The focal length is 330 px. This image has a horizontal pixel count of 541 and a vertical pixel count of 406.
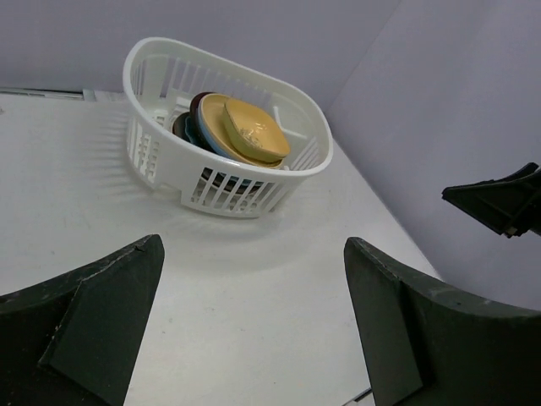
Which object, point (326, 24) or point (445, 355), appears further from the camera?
point (326, 24)

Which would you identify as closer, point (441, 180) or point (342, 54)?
point (441, 180)

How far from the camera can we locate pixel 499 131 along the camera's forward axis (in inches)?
28.63

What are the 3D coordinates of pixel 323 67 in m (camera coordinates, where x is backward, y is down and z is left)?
(-0.951, -0.400, -0.170)

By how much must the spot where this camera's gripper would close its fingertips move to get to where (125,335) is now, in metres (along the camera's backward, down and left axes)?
(0.037, 0.027, 0.042)

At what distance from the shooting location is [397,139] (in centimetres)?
91.8

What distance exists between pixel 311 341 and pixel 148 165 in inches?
15.52

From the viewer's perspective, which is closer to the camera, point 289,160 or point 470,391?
point 470,391

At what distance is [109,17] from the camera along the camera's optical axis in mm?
613

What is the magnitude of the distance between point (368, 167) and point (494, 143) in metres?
0.332

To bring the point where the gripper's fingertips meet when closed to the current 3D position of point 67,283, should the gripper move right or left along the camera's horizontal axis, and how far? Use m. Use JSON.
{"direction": "left", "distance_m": 0.048}

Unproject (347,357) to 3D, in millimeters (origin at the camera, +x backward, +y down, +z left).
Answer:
(-546, 250, -137)

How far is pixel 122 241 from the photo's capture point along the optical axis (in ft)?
1.701

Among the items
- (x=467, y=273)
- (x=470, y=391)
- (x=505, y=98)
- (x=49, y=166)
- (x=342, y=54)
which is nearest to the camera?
(x=470, y=391)

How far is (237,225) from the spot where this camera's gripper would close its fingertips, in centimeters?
49.0

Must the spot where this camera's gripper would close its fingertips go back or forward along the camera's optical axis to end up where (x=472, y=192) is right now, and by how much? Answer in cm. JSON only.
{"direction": "forward", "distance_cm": 25.6}

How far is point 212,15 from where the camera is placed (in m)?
0.694

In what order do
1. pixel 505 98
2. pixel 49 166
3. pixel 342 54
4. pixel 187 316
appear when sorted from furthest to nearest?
1. pixel 342 54
2. pixel 505 98
3. pixel 49 166
4. pixel 187 316

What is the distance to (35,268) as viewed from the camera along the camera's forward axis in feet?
1.444

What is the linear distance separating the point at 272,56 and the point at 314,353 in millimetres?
698

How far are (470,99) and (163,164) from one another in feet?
2.319

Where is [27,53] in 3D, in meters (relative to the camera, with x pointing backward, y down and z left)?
(-0.603, -0.280, 0.435)

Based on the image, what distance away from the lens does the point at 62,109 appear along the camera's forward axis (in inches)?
25.15

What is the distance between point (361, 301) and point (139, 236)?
47.7 centimetres

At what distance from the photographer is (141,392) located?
40.3cm

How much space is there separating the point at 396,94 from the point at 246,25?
0.447 metres

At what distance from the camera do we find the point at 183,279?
0.521 m
